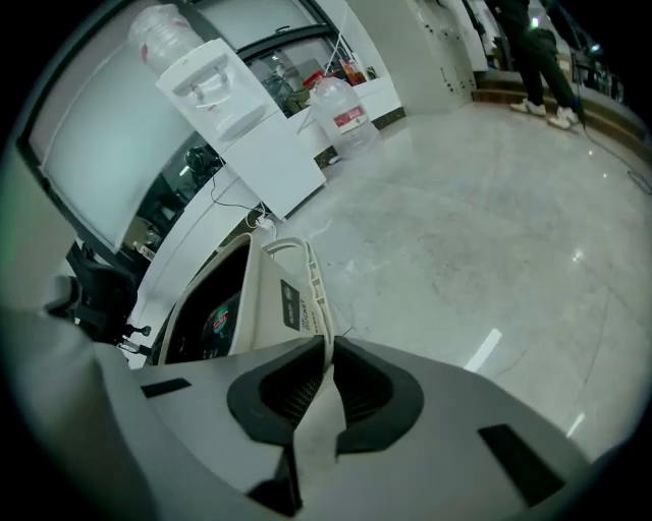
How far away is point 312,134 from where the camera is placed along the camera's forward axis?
781mm

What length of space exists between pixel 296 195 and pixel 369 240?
0.46 meters

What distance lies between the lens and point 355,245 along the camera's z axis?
0.40 m

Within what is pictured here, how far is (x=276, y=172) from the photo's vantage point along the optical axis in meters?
0.57

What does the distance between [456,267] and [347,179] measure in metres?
0.58

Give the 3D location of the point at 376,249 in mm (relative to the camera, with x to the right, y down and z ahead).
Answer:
(113, -26, 352)

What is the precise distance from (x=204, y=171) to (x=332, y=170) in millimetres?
771

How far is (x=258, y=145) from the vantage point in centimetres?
48.3

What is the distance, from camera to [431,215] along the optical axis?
1.063ft

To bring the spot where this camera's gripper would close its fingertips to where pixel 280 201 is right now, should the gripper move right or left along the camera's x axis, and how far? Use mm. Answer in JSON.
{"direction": "left", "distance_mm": 208}

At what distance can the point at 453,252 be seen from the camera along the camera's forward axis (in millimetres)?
251

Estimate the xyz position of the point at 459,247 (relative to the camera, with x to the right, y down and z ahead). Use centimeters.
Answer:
(25.9, -2.6, 24.9)

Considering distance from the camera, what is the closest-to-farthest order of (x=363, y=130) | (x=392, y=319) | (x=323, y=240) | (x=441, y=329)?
(x=441, y=329) → (x=392, y=319) → (x=323, y=240) → (x=363, y=130)

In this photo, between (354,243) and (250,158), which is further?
(250,158)

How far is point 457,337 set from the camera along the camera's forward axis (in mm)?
176

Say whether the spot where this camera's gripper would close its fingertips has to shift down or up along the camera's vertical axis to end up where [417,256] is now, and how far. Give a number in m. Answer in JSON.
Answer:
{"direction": "up", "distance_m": 0.061}

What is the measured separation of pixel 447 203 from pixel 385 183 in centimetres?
23.6

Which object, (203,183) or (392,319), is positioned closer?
(392,319)

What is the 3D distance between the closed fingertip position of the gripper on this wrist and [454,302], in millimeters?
236

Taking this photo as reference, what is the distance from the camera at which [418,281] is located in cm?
26.1

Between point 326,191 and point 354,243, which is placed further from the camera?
point 326,191

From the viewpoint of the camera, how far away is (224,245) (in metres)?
0.86

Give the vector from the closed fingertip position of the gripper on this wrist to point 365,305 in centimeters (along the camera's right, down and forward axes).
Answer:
(7.8, 3.5, 18.2)

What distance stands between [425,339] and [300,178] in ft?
2.33

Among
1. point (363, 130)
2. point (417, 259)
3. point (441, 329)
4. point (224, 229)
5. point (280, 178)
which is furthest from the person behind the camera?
point (224, 229)

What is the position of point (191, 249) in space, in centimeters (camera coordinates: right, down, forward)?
(-84.9, -6.8, 76.4)

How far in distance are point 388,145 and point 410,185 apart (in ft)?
1.61
